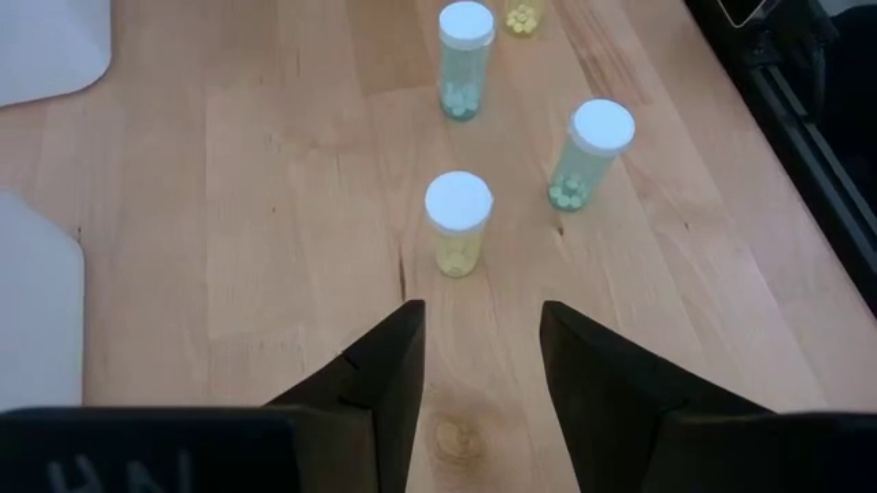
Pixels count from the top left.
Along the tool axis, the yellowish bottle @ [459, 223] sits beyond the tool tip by 0.074 meters.
